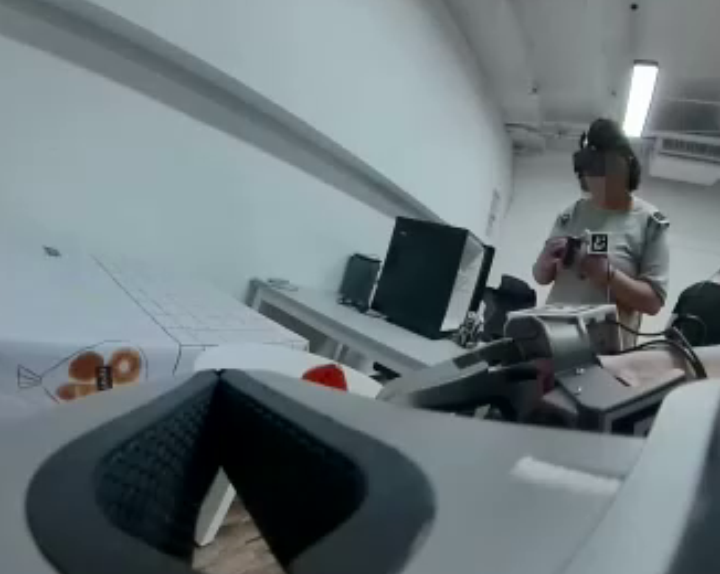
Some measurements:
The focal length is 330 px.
Input: distance from camera to the table seen at (40, 305) (m)? Reply in plain English.
Output: Around 0.331 metres.
Input: camera to the spot at (191, 391) longer than camera to the spot at (246, 219)? Answer yes or no.
Output: No
Input: I want to know how far the spot at (164, 67) is from the camera. I need it in m. Reply in plain English.
Output: About 0.698 metres.
Input: Nearer to camera: the spot at (164, 356), or the spot at (484, 12)? Reply in plain English.
Output: Looks like the spot at (164, 356).
Input: From where the camera stands, is the spot at (45, 237) or the spot at (528, 160) closer? Reply in plain English.
Output: The spot at (45, 237), I think.
Input: What's the 3D distance the table seen at (40, 305) to the spot at (45, 237) (m)? Reply in plain English.
Output: Roughly 0.448 metres in a straight line.
Input: Can you measure the spot at (164, 356) to the spot at (246, 219) (m)? Reply in plain English.
Output: They're about 0.825 metres apart.
